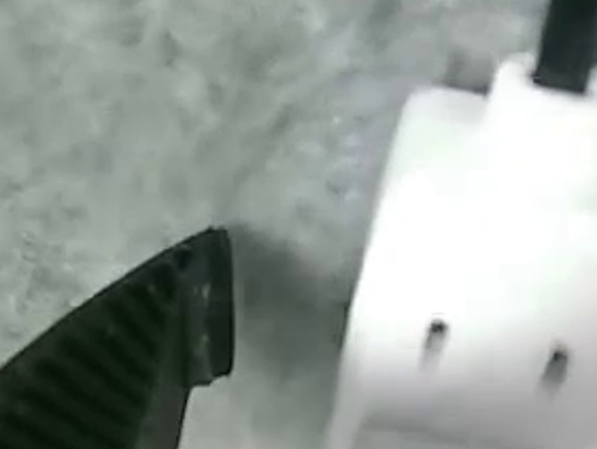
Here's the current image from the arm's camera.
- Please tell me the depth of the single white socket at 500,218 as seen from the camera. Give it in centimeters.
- 9.3 centimetres.
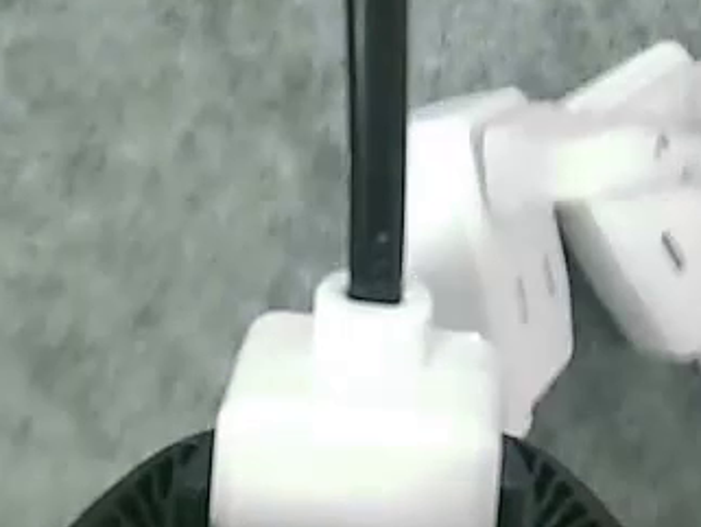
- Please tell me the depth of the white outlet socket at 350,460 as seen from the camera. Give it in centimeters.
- 11.2 centimetres.
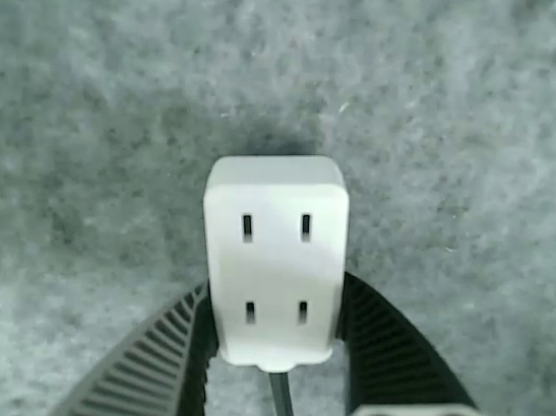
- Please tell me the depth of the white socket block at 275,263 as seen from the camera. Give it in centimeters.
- 10.2 centimetres.
